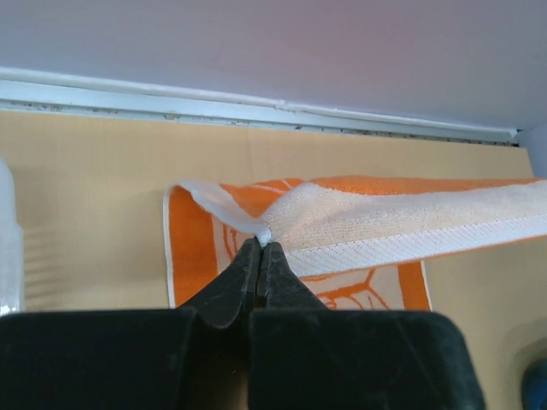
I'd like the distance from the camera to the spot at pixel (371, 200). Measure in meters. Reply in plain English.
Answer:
The range from the camera to the spot at pixel (371, 200) is 0.192m.
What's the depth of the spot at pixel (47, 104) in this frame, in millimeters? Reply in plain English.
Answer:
The spot at pixel (47, 104) is at a depth of 345mm.
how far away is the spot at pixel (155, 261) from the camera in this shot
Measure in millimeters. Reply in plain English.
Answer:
The distance between the lens and the spot at pixel (155, 261) is 352mm.
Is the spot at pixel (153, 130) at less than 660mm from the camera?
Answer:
yes
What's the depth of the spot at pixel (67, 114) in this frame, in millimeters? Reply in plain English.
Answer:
Seen from the camera, the spot at pixel (67, 114) lies at a depth of 349mm.
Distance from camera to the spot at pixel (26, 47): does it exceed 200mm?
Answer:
yes
